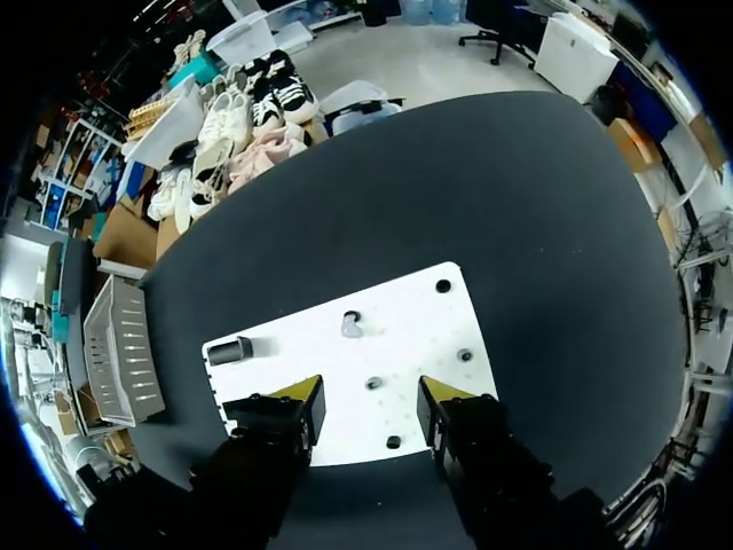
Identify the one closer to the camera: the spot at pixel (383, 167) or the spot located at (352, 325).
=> The spot located at (352, 325)
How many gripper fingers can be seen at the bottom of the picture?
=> Two gripper fingers.
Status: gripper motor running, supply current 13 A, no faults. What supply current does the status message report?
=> 13 A
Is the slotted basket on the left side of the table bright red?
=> No, it's light grey.
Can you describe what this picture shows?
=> A wide-angle view of a robot gripper over a white board with holes on a dark table, with a slotted basket, a pile of shoes and a cluttered room around it.
